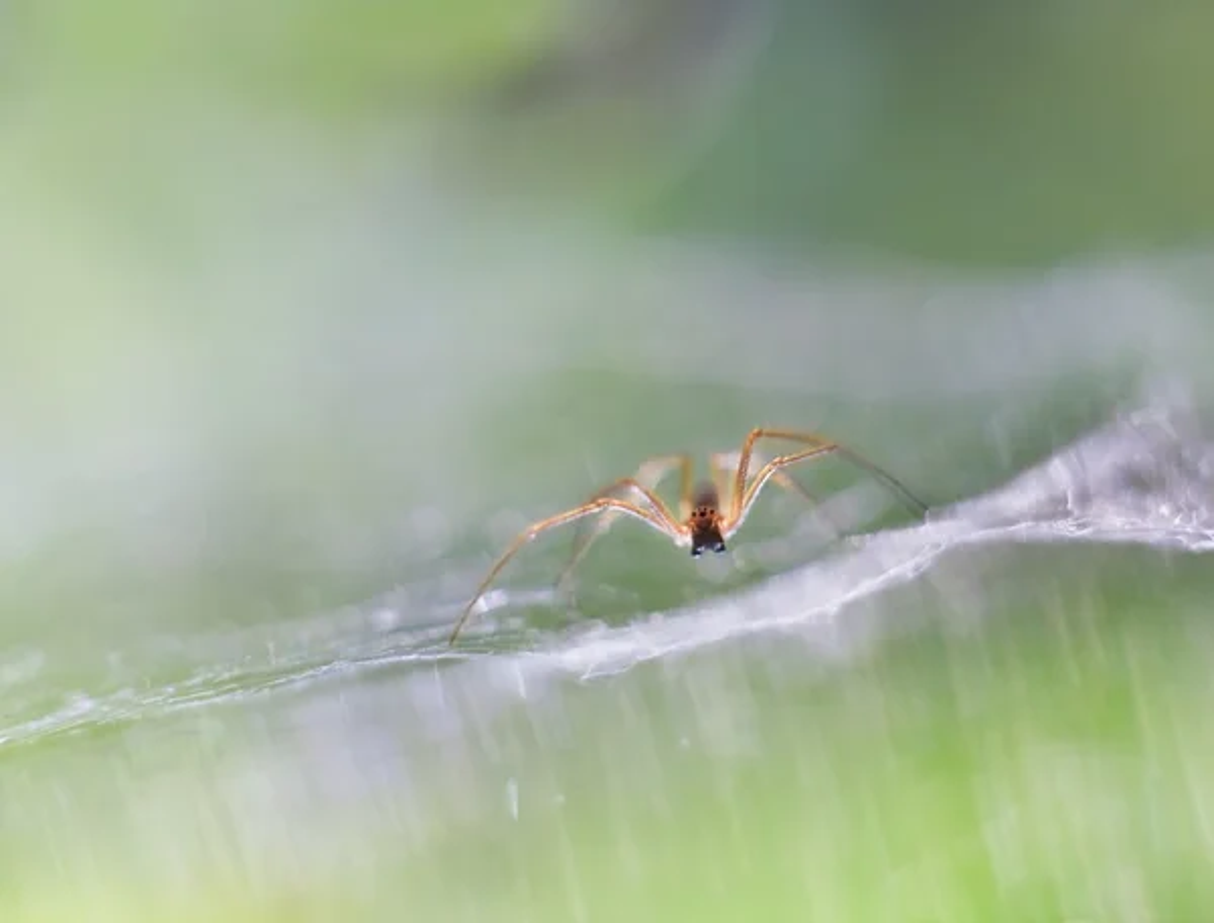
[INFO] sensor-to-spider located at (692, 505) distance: 59 mm.
